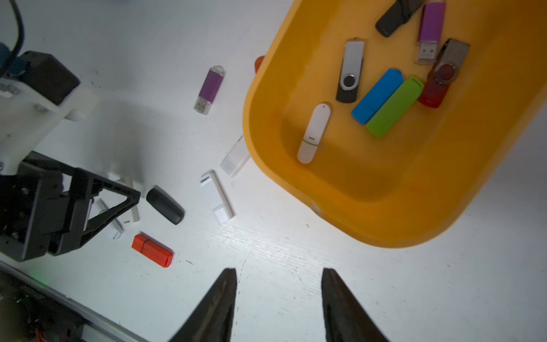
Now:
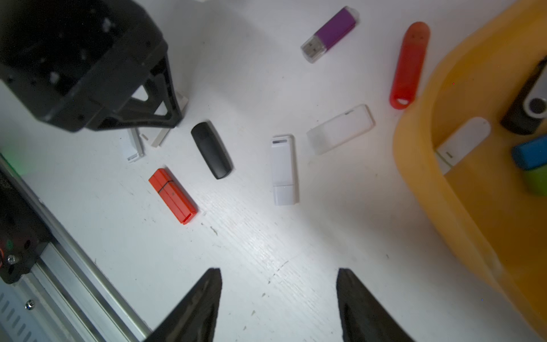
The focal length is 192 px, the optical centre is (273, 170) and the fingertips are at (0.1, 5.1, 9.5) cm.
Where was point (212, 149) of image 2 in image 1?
[164, 205]
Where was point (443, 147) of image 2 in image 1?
[306, 135]
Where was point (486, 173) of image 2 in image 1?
[341, 139]
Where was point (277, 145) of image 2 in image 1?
[204, 183]
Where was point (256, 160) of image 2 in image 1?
[197, 199]
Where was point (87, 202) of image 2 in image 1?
[98, 282]
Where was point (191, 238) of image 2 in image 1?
[176, 275]
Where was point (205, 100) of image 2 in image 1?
[150, 173]
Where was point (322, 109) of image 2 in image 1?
[225, 143]
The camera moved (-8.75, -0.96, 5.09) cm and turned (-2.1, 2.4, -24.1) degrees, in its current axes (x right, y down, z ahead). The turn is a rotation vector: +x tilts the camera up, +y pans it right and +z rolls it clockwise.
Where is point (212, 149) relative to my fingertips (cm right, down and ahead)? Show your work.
In image 1: (164, 205)
Lens distortion: small
Corrected for the turn = (164, 205) rotated by (2.1, -2.4, 24.1) degrees = (150, 149)
Disparity in x = 150 - 212 = -62 px
Pixels from centre = 150 - 273 = -123 px
Depth = (focal length · move right - pixels from centre · move ahead) / disparity = (192 · (-8.75) - (-123) · 5.09) / (-62) = (-1680 - (-626.07)) / (-62) = -1053.93 / (-62) = 17.0 cm
Right of the camera ≈ -5.4 cm
Down from the camera ≈ -1.7 cm
From the fingertips = (right, down, depth) - fingertips = (-5.4, -1.7, 17.0) - (0.1, 5.1, 9.5) = (-5.5, -6.8, 7.5) cm
If I closed now, would that point be between the fingertips? no
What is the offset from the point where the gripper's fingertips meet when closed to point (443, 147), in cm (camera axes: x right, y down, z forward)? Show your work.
In image 1: (306, 135)
Lens distortion: small
Corrected for the turn = (306, 135) rotated by (2.1, -2.4, 24.1) degrees = (311, 143)
Disparity in x = 311 - 443 = -132 px
Pixels from centre = 311 - 273 = 38 px
Depth = (focal length · move right - pixels from centre · move ahead) / disparity = (192 · (-8.75) - 38 · 5.09) / (-132) = (-1680 - 193.42) / (-132) = -1873.42 / (-132) = 14.2 cm
Right of the camera = (x - centre x) · depth / focal length = (443 - 273) · 14.2 / 192 = 12.6 cm
Down from the camera = (y - centre y) · depth / focal length = (147 - 170) · 14.2 / 192 = -1.7 cm
From the fingertips = (right, down, depth) - fingertips = (12.6, -1.7, 14.2) - (0.1, 5.1, 9.5) = (12.5, -6.8, 4.7) cm
If I closed now, would that point be between the fingertips? no
